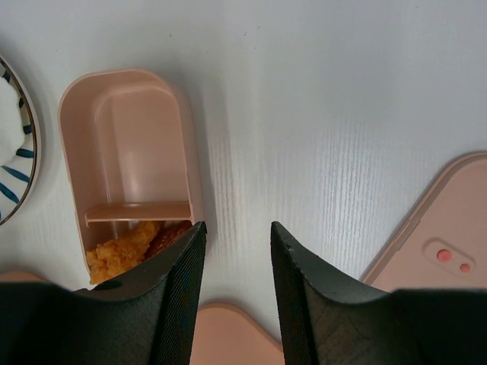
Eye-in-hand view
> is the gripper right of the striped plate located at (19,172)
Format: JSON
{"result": true}
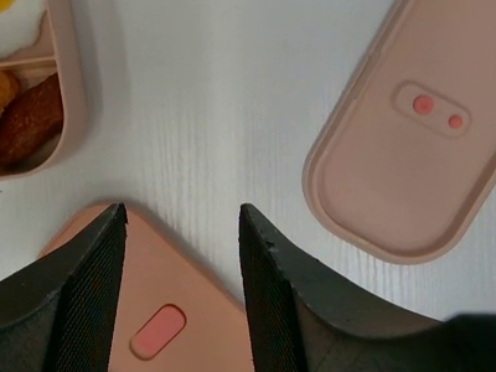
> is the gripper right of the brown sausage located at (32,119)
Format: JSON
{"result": true}
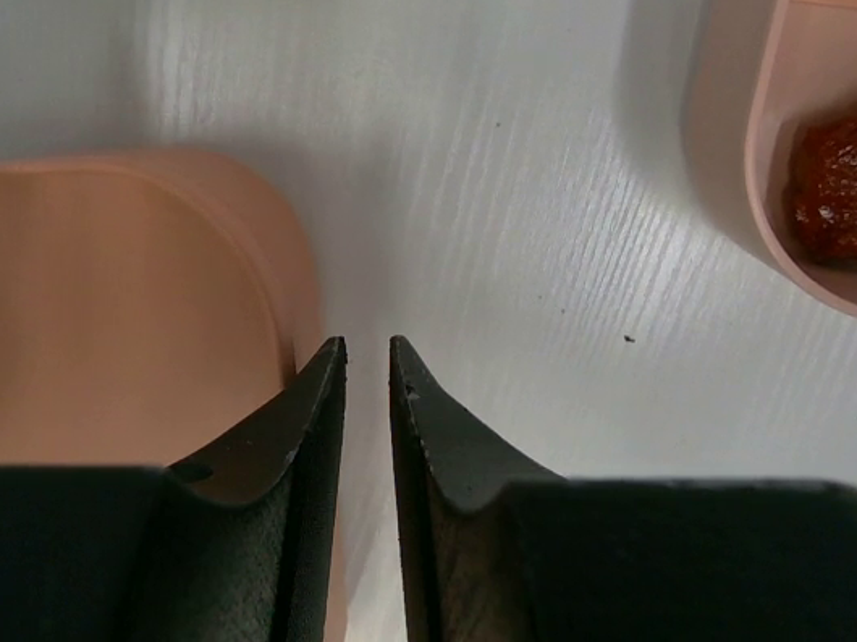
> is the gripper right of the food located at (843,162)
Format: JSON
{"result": false}
